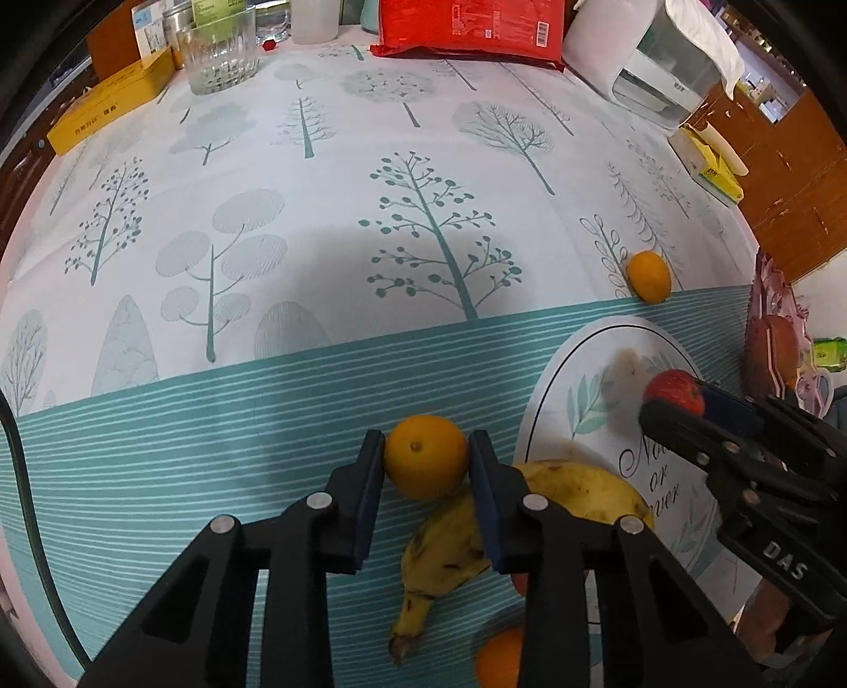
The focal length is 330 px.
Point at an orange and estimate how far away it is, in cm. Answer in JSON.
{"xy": [426, 456], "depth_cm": 10.3}
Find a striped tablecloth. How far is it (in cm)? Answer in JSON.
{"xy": [186, 424], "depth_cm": 11.7}
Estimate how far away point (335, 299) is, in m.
0.147
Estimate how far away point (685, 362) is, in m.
0.184
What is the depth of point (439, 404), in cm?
14.2
